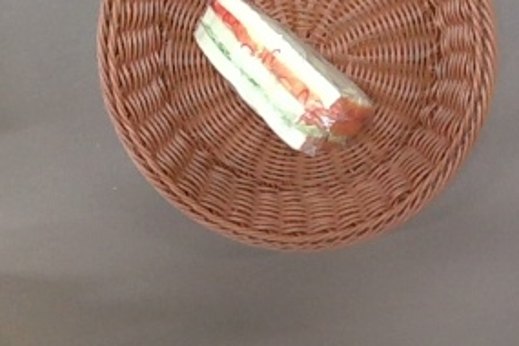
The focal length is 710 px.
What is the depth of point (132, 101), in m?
0.538
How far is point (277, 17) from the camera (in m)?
0.544
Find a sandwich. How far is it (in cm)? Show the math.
Location: (281, 70)
Opposite edges: (249, 106), (299, 41)
Apparent size = sqrt((299 - 249)^2 + (106 - 41)^2) = 82 px
True size ≈ 5.6 cm
Distance from the camera = focal length * true size / apparent size = 710 * 5.6 / 82 = 48.5 cm
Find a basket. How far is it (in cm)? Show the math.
Location: (172, 159)
Opposite edges: (97, 45), (496, 45)
Apparent size = 496 - 97 = 399 px
True size ≈ 29.0 cm
Distance from the camera = focal length * true size / apparent size = 710 * 29.0 / 399 = 51.6 cm
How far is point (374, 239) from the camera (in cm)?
62.4
